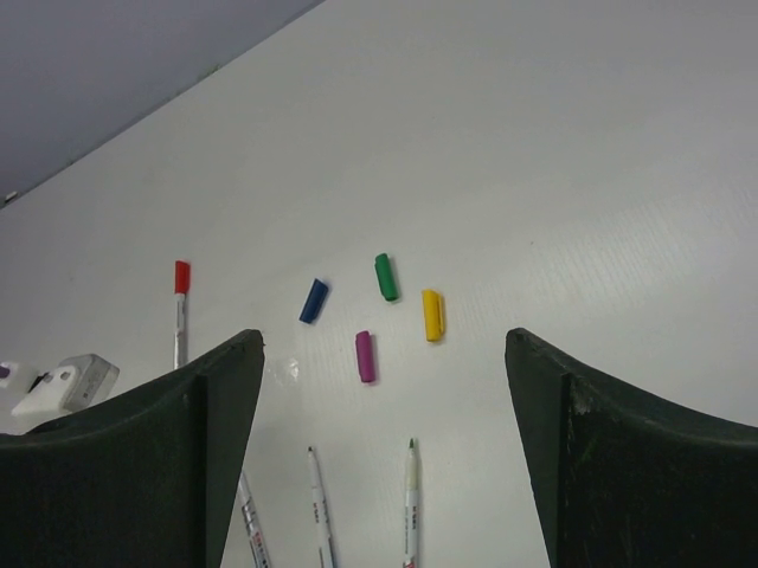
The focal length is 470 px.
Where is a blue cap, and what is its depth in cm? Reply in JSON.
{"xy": [316, 295], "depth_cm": 42.6}
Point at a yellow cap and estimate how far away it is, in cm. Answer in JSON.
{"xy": [432, 301], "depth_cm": 37.3}
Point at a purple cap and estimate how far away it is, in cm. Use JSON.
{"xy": [364, 349], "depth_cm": 38.7}
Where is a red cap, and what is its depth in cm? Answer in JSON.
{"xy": [182, 266], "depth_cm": 52.4}
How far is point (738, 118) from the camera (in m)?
0.321
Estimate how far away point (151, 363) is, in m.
0.507
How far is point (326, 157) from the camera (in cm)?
48.6
